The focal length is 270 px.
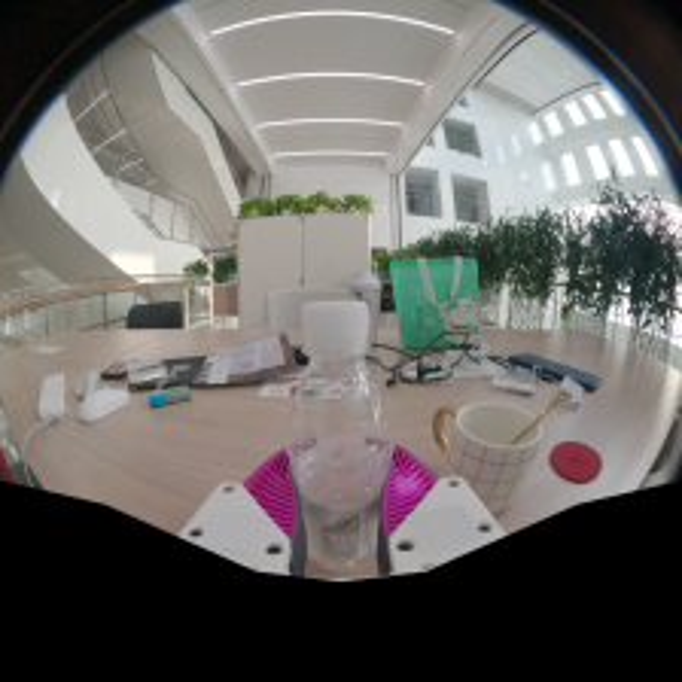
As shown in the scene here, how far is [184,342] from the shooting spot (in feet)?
2.731

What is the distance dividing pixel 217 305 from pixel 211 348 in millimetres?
2629

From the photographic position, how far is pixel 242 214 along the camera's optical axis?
274.9 centimetres

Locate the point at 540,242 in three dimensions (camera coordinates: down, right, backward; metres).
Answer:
(-1.031, 2.092, -2.070)

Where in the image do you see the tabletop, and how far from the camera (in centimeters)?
[184,442], 27.4 centimeters

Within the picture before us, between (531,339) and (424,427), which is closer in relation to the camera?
(424,427)

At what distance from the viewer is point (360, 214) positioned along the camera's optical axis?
2.831 m

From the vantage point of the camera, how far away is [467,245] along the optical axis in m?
3.451

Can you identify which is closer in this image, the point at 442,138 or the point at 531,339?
the point at 531,339

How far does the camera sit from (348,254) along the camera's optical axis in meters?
2.905

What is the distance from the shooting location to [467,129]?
446.8cm

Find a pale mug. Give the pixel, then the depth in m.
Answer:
[491,449], 0.159 m

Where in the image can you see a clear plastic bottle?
(339, 458)

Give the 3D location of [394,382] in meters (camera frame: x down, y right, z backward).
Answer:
(0.080, 0.096, -0.488)

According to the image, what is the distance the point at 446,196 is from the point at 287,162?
4927 mm

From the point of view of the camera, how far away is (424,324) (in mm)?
698

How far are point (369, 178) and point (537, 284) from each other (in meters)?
6.618

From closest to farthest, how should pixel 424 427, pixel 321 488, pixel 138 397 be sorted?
pixel 321 488 < pixel 424 427 < pixel 138 397

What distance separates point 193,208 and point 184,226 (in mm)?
605

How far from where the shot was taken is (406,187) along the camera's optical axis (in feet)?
21.262

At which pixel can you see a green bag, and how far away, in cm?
(430, 302), 68.0 cm
